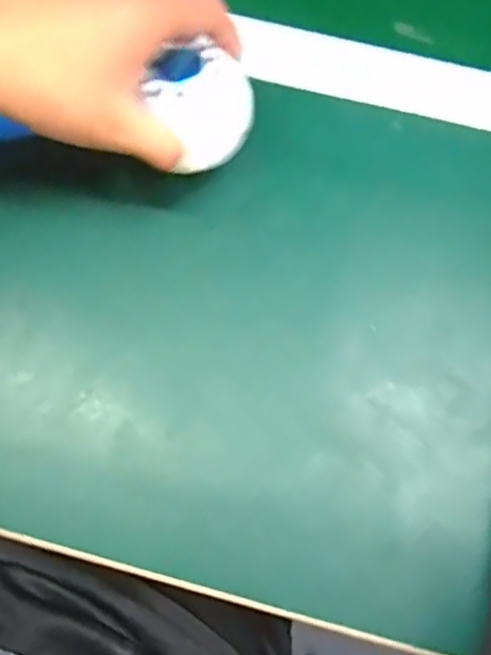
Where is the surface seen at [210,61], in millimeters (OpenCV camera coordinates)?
(-18, -136, 324)

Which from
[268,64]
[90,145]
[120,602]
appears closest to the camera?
[90,145]

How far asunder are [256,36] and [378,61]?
0.077m

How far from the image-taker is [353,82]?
38.4cm

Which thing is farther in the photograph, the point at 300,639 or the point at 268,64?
the point at 300,639

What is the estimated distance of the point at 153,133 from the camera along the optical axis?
0.302 m

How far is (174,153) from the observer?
12.16 inches

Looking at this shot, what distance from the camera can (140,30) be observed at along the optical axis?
289mm

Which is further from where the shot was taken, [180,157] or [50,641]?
[50,641]

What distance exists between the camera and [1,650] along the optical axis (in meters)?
0.387

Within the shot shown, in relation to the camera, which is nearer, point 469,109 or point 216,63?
point 216,63

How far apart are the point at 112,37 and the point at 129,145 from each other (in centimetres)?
4.6

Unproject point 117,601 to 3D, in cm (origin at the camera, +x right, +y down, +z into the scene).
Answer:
(-9.4, 20.1, 43.6)

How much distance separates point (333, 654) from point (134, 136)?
35.52 inches

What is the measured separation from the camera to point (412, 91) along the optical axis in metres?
0.387

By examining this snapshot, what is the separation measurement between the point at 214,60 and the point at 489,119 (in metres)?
0.174

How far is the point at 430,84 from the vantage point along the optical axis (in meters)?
0.389

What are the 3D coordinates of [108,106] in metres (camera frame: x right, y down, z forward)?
(-0.064, -0.102, 0.291)

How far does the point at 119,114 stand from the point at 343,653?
0.914 meters

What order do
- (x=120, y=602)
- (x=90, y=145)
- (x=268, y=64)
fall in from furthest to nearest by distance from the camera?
(x=120, y=602), (x=268, y=64), (x=90, y=145)

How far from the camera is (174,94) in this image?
31.7 centimetres

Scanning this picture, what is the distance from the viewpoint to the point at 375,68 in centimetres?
39.0
